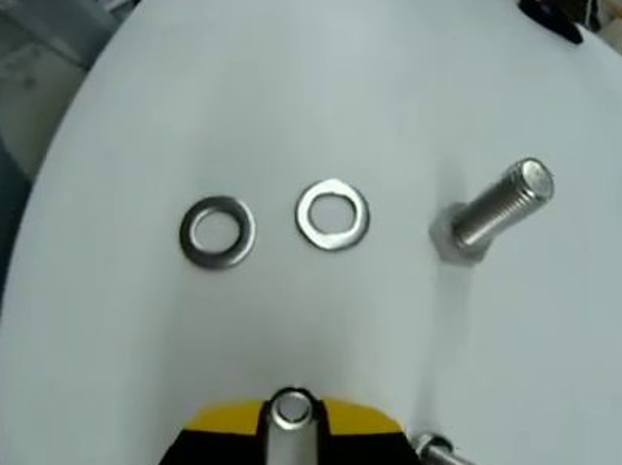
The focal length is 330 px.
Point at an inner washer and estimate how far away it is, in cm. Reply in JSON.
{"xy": [329, 242], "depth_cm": 14.8}
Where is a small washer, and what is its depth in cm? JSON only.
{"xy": [213, 259], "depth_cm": 14.6}
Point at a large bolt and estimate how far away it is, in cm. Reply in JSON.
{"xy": [464, 228], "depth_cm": 13.1}
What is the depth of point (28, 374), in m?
0.13
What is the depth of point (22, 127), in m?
0.28
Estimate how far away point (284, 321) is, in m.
0.14
